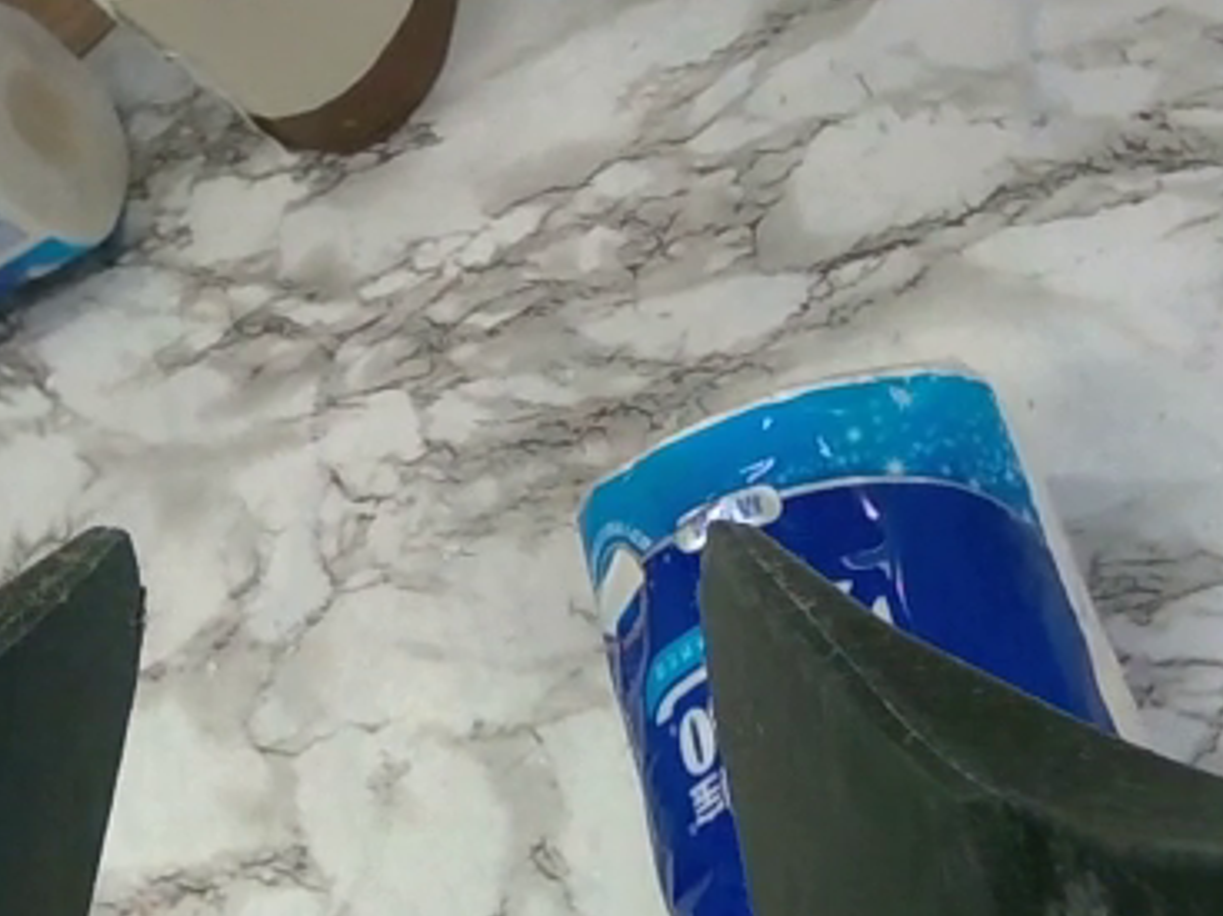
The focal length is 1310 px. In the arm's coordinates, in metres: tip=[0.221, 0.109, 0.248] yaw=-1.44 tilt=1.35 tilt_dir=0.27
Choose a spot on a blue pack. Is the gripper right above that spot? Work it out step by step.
Blue pack: at (894, 477)
Where the gripper would land: (914, 799)
Error right in the image ~ 0.027 m
Error up in the image ~ 0.049 m
Image right, in the arm's axes = (cos(yaw), sin(yaw)) = (cos(-1.44), sin(-1.44)) = (0.130, -0.991)
Image up, in the arm's axes = (-sin(yaw), cos(yaw)) = (0.991, 0.130)
Move = error right * image right + error up * image up = 0.027 * (0.130, -0.991) + 0.049 * (0.991, 0.130) = (0.052, -0.020) m
Target = tip + move = (0.221, 0.109) + (0.052, -0.020) = (0.273, 0.089) m
Distance to move = sqrt(0.052**2 + (-0.020)**2) = 0.056 m
Lined up (within 0.02 m)? 0.056 >= 0.02, so no
